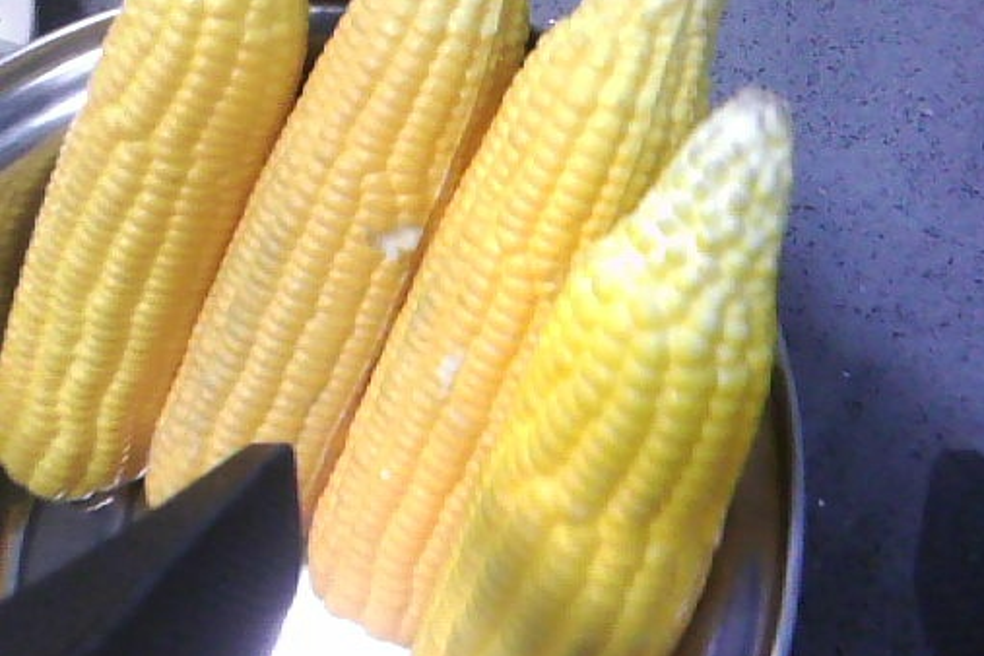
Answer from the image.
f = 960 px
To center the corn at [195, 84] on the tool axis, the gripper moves 9.2cm to the left and 3.5cm up.
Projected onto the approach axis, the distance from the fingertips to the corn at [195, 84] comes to 11.3cm.
